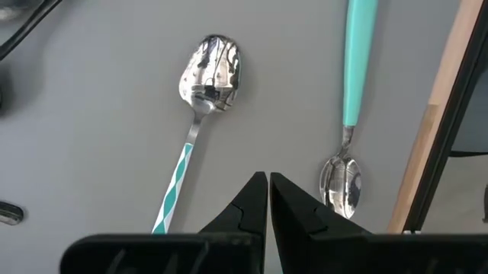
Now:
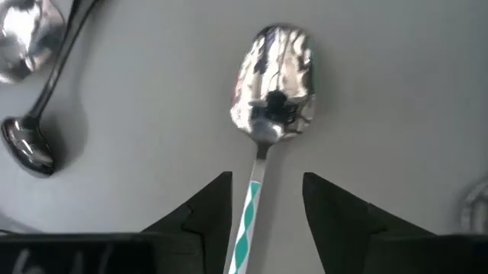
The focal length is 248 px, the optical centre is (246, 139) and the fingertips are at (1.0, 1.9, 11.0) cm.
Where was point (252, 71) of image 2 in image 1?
[196, 65]
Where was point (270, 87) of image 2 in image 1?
[208, 78]
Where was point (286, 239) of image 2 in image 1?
[207, 191]
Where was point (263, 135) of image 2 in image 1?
[199, 107]
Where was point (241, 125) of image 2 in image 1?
[185, 98]
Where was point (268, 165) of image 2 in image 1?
[200, 131]
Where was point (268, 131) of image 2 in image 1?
[203, 105]
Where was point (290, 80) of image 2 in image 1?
[222, 76]
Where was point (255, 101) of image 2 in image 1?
[197, 85]
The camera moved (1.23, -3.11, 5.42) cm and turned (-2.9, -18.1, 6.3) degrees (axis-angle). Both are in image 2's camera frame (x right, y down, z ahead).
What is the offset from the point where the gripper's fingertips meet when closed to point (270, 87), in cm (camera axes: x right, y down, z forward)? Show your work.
Match in image 1: (208, 78)
Lens distortion: small, but the shift is too small to rely on once the turn is undone
Depth by eye ≈ 11.7 cm
Right of the camera = (x − centre x) × depth ÷ focal length = (270 − 246) × 11.7 ÷ 248 = 1.1 cm
Down from the camera = (y − centre y) × depth ÷ focal length = (87 − 139) × 11.7 ÷ 248 = -2.5 cm
Offset = (right, down, depth) − fingertips = (1.1, -2.5, 11.7) − (1.0, 1.9, 11.0) = (0.1, -4.4, 0.7) cm
Would closing now pinch that exact spot? no
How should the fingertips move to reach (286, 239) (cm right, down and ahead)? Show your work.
Match in image 1: (207, 191)
Lens distortion: small
Without the rotation = (207, 191) rotated by (2.9, 18.1, -6.3) degrees = (291, 178)
Parallax in y = 178 − 239 = -61 px
Pixels from centre = 178 − 139 = 39 px
Depth = (focal length × move down − pixels from centre × move ahead) ÷ parallax = (248 × (-3.11) − 39 × 5.42) ÷ (-61) = (-771.28 − 211.38) ÷ (-61) = -982.66 ÷ (-61) = 16.1 cm
Right of the camera = (x − centre x) × depth ÷ focal length = (286 − 246) × 16.1 ÷ 248 = 2.6 cm
Down from the camera = (y − centre y) × depth ÷ focal length = (239 − 139) × 16.1 ÷ 248 = 6.5 cm
Offset = (right, down, depth) − fingertips = (2.6, 6.5, 16.1) − (1.0, 1.9, 11.0) = (1.6, 4.6, 5.1) cm
Would closing now pinch that exact spot? no
